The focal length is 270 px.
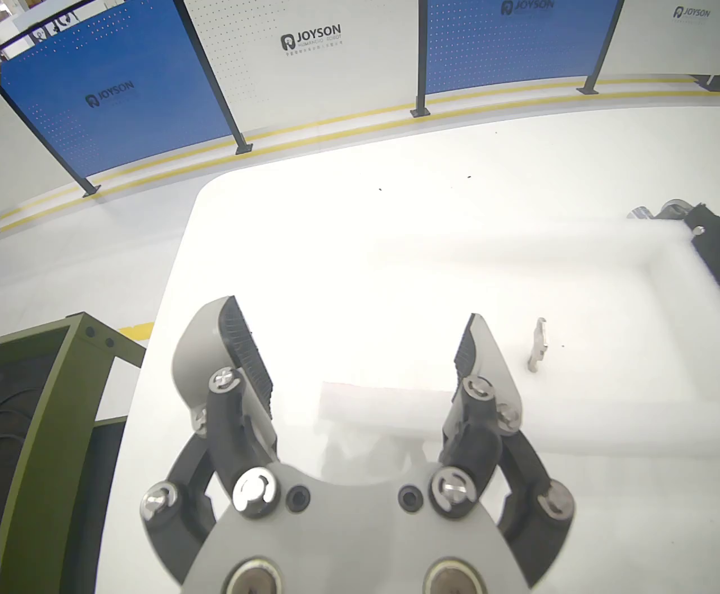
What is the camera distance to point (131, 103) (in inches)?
65.17

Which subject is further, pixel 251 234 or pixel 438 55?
pixel 438 55

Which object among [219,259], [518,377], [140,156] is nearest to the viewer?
[518,377]

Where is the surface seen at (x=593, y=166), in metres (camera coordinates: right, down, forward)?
(0.277, -0.159, 0.289)

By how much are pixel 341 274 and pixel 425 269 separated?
2.86 inches

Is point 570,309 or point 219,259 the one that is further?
point 219,259

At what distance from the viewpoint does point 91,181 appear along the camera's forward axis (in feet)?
7.578

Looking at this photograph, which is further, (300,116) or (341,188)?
(300,116)

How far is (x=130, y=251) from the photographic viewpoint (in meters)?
1.635

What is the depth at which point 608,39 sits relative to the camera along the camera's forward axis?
1576 millimetres

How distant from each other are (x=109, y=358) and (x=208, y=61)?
6.759 feet

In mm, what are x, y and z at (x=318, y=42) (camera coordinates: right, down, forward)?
(-198, -1562, 1516)

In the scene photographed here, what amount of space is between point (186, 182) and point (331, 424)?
2.479m

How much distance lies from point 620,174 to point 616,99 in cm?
250.8

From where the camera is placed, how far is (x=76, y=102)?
155.4cm

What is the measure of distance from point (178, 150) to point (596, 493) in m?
2.754

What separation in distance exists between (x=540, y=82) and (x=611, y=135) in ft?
7.850

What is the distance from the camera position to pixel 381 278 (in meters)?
0.228

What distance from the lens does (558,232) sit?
0.773 feet

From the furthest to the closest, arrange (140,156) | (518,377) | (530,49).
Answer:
(140,156), (530,49), (518,377)

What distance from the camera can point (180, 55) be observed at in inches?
56.79

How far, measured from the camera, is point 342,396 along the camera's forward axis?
17.1 cm

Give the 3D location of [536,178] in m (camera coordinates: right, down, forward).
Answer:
(0.204, -0.140, 0.287)
